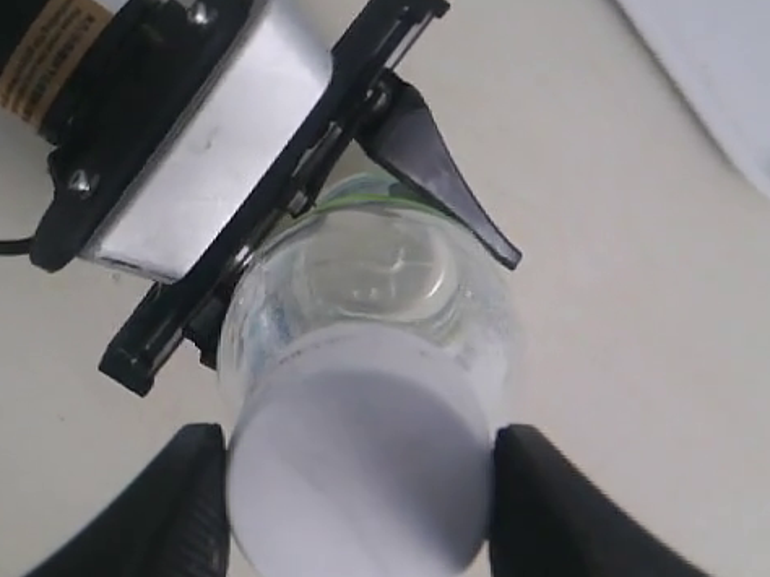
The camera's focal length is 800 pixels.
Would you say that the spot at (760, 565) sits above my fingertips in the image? No.
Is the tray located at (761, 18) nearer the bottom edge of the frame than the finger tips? No.
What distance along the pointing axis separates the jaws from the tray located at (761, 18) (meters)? About 0.267 meters along the axis.
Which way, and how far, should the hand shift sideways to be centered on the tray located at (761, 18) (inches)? Close to 7.1 inches to the right.
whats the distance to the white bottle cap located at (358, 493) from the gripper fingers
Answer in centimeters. 1.9 centimeters, roughly.
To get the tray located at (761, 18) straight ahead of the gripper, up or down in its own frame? Shift up.
